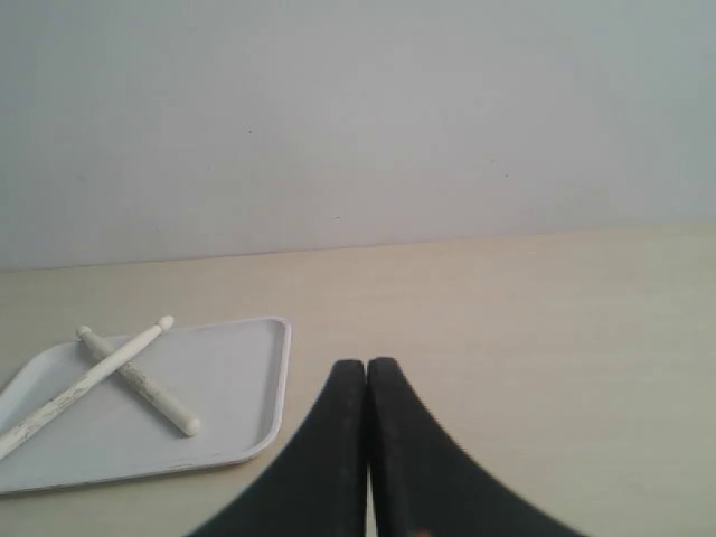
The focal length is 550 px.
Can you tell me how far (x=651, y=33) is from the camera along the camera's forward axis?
57.7 cm

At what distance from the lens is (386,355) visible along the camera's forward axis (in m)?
0.503

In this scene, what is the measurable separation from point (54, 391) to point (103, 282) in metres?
0.232

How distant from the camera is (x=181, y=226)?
2.410ft

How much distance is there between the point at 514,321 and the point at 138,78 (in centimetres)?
49.8

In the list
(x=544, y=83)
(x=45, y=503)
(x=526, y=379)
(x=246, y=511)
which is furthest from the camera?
(x=544, y=83)

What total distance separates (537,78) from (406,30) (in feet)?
0.501

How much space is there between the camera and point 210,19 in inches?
23.90

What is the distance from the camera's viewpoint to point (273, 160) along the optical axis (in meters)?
0.679

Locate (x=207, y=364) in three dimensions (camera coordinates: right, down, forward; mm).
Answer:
(-139, 110, 517)

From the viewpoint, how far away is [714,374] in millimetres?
435

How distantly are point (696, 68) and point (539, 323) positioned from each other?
32.9cm

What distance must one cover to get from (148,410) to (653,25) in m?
0.614

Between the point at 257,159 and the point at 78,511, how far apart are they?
422 millimetres

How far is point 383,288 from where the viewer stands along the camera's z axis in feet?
2.027

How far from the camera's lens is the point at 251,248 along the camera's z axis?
74.1 cm

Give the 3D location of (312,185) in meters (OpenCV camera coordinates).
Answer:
(-0.055, -0.077, 0.690)

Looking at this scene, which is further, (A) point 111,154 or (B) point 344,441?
(A) point 111,154

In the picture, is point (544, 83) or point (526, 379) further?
point (544, 83)

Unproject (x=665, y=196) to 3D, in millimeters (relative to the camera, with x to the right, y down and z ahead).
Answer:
(366, -60, 661)

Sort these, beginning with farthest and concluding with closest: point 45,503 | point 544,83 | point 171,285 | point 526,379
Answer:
point 171,285
point 544,83
point 526,379
point 45,503

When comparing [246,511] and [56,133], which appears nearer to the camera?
[246,511]

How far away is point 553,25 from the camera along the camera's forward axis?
0.581 m
